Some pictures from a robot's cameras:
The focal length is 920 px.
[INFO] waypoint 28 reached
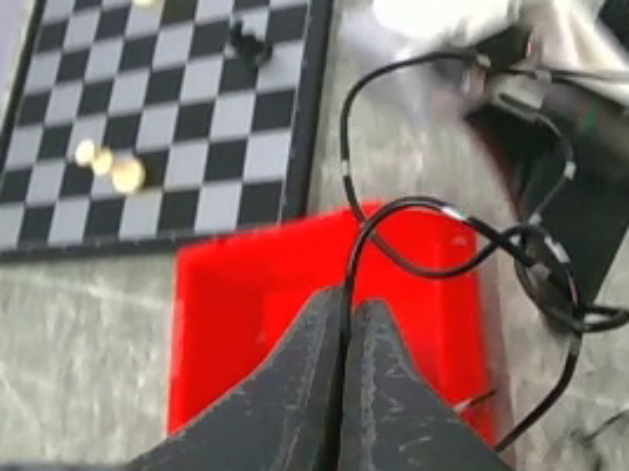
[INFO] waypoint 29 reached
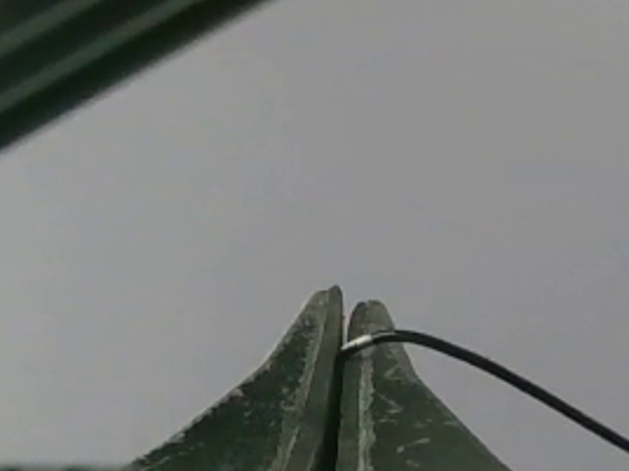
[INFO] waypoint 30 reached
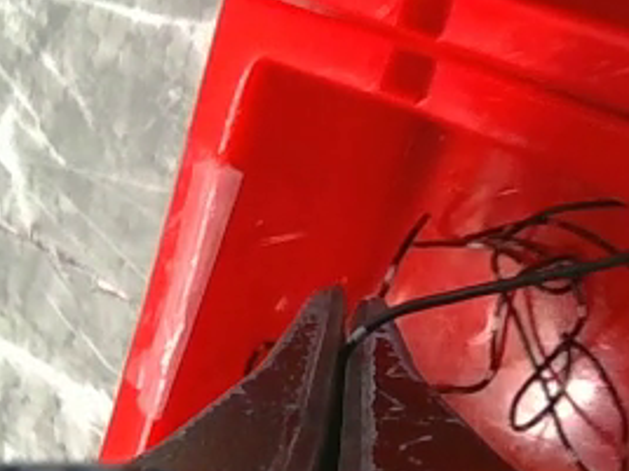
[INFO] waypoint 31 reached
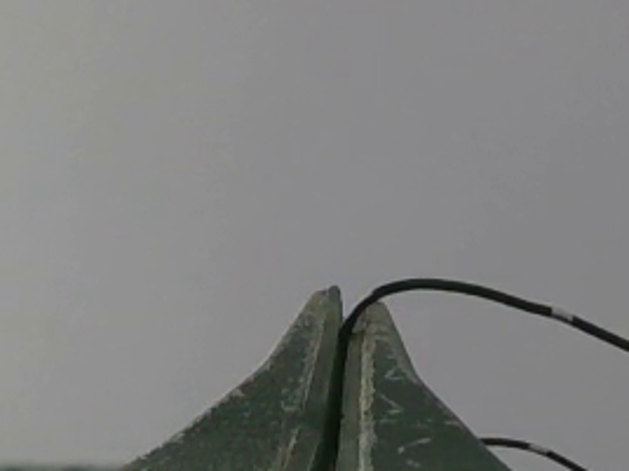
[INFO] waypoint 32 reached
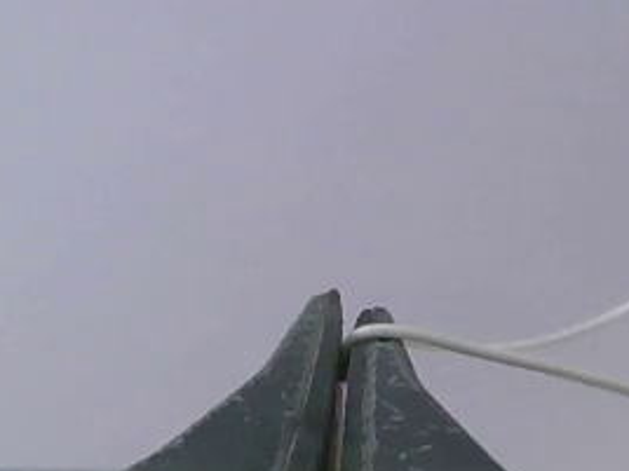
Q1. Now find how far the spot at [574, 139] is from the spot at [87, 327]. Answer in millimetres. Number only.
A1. 389

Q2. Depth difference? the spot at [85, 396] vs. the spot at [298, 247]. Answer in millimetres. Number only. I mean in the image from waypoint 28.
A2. 128

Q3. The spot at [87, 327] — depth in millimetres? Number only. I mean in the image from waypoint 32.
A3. 655

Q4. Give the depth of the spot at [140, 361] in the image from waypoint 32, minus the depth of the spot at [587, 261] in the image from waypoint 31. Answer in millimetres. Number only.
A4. 148

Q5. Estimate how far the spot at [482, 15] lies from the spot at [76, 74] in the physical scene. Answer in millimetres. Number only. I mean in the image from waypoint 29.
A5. 1348

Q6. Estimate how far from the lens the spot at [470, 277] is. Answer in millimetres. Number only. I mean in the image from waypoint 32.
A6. 703

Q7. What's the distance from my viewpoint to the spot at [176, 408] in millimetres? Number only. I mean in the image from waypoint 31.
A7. 569

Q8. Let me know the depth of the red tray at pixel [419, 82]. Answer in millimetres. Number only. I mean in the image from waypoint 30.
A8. 135

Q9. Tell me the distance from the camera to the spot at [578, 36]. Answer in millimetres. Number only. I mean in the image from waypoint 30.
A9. 123

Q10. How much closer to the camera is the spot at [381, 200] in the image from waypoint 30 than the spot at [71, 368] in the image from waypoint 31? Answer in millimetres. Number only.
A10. 380

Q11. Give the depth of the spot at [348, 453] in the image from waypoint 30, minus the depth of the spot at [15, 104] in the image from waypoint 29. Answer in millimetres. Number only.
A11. -1850

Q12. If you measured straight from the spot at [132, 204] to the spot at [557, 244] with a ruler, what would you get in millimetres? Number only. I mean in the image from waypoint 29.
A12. 338

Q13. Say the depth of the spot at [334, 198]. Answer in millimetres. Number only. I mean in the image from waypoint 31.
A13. 547

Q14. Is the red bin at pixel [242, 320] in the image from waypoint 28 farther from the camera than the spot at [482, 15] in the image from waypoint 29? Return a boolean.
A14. false

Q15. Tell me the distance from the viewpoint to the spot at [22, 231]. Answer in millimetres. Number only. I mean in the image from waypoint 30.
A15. 277

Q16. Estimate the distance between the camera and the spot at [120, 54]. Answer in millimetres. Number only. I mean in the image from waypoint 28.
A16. 770

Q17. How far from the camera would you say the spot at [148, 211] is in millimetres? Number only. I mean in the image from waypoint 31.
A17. 567

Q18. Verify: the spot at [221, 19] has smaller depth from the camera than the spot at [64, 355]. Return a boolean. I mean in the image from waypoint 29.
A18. false

